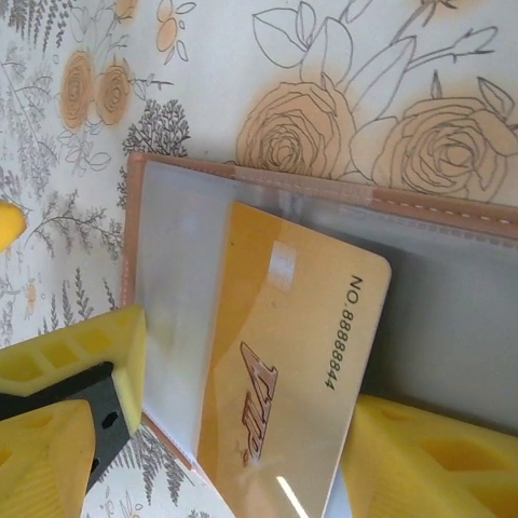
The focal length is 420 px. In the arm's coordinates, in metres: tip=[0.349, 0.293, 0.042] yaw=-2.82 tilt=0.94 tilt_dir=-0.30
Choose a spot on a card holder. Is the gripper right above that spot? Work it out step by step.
Card holder: pixel (464, 345)
Spot straight below the gripper: (265, 404)
Gap right in the picture ≈ 0.041 m
Gap up in the picture ≈ 0.017 m
Picture right, in the arm's axes = (cos(yaw), sin(yaw)) = (cos(-2.82), sin(-2.82)) = (-0.949, -0.316)
Picture up, in the arm's axes = (-sin(yaw), cos(yaw)) = (0.316, -0.949)
Move = gap right × picture right + gap up × picture up = 0.041 × (-0.949, -0.316) + 0.017 × (0.316, -0.949) = (-0.034, -0.029) m
Goal = tip + move = (0.349, 0.293) + (-0.034, -0.029) = (0.315, 0.264) m
Distance to move = √((-0.034)² + (-0.029)²) = 0.045 m
Lined up (within 0.02 m)? 0.045 ≥ 0.02, so no
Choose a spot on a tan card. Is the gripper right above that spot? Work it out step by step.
Tan card: pixel (301, 297)
Spot straight below the gripper: (265, 404)
Gap right in the picture ≈ 0.013 m
Gap up in the picture ≈ 0.026 m
Picture right, in the arm's axes = (cos(yaw), sin(yaw)) = (cos(-2.82), sin(-2.82)) = (-0.949, -0.316)
Picture up, in the arm's axes = (-sin(yaw), cos(yaw)) = (0.316, -0.949)
Move = gap right × picture right + gap up × picture up = 0.013 × (-0.949, -0.316) + 0.026 × (0.316, -0.949) = (-0.004, -0.029) m
Goal = tip + move = (0.349, 0.293) + (-0.004, -0.029) = (0.345, 0.264) m
Distance to move = √((-0.004)² + (-0.029)²) = 0.029 m
Lined up (within 0.02 m)? 0.029 ≥ 0.02, so no
